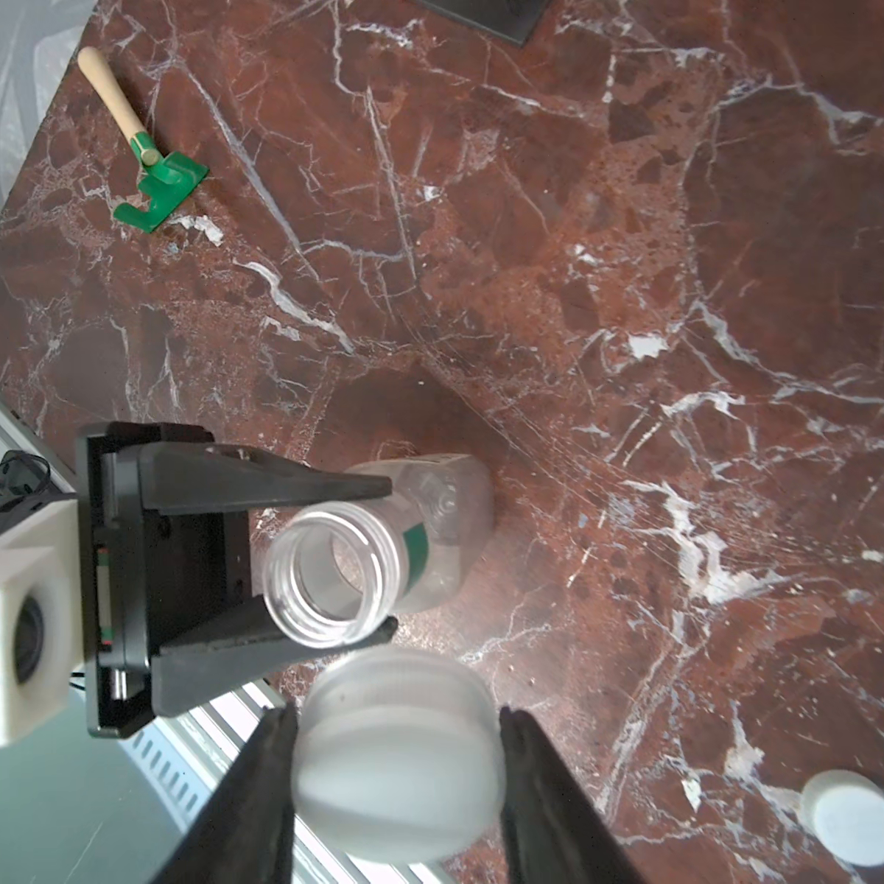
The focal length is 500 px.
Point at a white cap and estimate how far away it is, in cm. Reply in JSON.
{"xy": [849, 815], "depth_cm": 26.1}
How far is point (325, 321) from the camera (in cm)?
37.2
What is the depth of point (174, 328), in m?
0.415
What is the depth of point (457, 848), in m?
0.090
